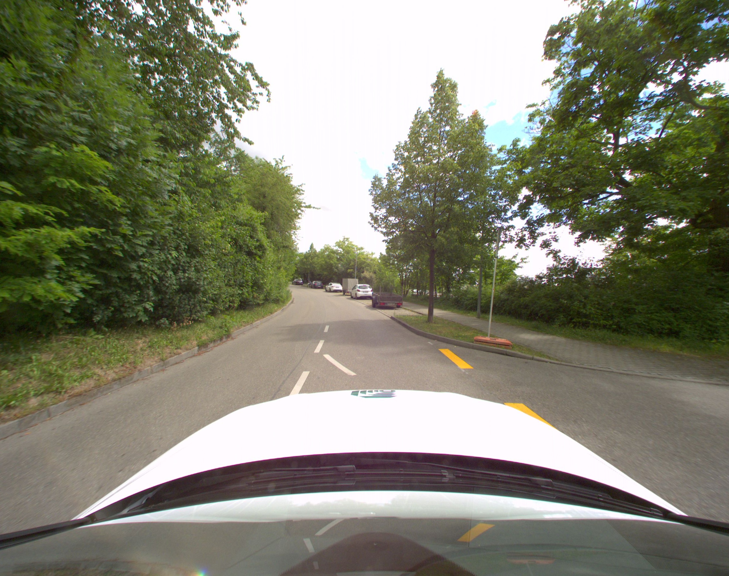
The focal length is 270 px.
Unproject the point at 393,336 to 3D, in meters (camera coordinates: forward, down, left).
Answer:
(8.18, 1.49, -0.71)

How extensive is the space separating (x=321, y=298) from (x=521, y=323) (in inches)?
836

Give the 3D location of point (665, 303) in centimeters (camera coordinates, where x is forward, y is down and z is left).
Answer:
(779, 49, -845)

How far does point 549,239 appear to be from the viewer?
11.9 metres

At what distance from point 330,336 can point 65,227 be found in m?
5.88

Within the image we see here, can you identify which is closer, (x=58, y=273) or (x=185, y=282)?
(x=58, y=273)

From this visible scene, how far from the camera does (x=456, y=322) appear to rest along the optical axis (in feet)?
34.7

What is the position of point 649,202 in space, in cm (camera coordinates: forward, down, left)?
(645, -197, -662)

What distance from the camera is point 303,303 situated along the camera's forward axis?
23020 millimetres

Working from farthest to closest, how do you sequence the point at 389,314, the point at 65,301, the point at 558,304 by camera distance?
1. the point at 389,314
2. the point at 558,304
3. the point at 65,301

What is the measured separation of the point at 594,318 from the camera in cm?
847

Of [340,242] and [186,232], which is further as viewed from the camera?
[340,242]

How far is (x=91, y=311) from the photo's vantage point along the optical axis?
4.85 m

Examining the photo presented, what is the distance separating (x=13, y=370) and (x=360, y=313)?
40.3ft

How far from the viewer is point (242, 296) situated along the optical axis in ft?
34.9

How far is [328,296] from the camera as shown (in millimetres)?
32780

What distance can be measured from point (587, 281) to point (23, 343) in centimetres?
1315

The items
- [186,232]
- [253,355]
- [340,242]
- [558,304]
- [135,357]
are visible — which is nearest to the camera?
[135,357]

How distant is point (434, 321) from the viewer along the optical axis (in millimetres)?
10758

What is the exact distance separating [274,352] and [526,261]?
52.8 ft

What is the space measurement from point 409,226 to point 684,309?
828 cm

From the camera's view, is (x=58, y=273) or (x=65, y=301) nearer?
(x=65, y=301)

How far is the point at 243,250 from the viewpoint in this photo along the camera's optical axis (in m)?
12.8
